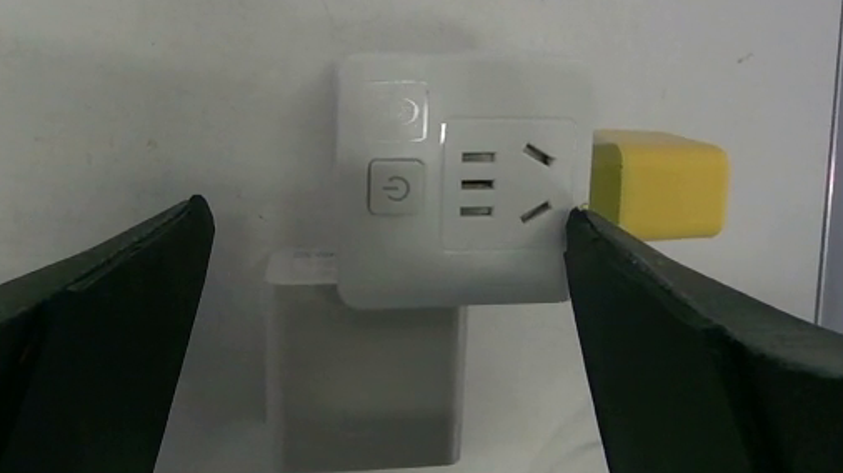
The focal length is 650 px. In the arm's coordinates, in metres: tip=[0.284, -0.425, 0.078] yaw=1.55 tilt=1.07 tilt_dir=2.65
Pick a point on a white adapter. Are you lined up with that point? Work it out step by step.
White adapter: at (465, 150)
Where the gripper would land if lowered straight down: (386, 219)
Error right in the image ~ 0.010 m
Error up in the image ~ 0.016 m
Image right, in the arm's axes = (cos(yaw), sin(yaw)) = (cos(1.55), sin(1.55)) = (0.021, 1.000)
Image up, in the arm's axes = (-sin(yaw), cos(yaw)) = (-1.000, 0.021)
Move = error right * image right + error up * image up = 0.010 * (0.021, 1.000) + 0.016 * (-1.000, 0.021) = (-0.016, 0.010) m
New position = tip + move = (0.284, -0.425) + (-0.016, 0.010) = (0.268, -0.415) m
Length of the move = sqrt((-0.016)**2 + 0.010**2) = 0.019 m
Lined up (within 0.02 m)? 0.019 < 0.02, so yes
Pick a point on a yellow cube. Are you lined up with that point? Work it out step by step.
Yellow cube: at (660, 184)
Where the gripper would land if lowered straight down: (386, 219)
Error right in the image ~ 0.064 m
Error up in the image ~ 0.008 m
Image right, in the arm's axes = (cos(yaw), sin(yaw)) = (cos(1.55), sin(1.55)) = (0.021, 1.000)
Image up, in the arm's axes = (-sin(yaw), cos(yaw)) = (-1.000, 0.021)
Move = error right * image right + error up * image up = 0.064 * (0.021, 1.000) + 0.008 * (-1.000, 0.021) = (-0.007, 0.064) m
New position = tip + move = (0.284, -0.425) + (-0.007, 0.064) = (0.277, -0.361) m
Length of the move = sqrt((-0.007)**2 + 0.064**2) = 0.064 m
Lined up (within 0.02 m)? 0.064 >= 0.02, so no
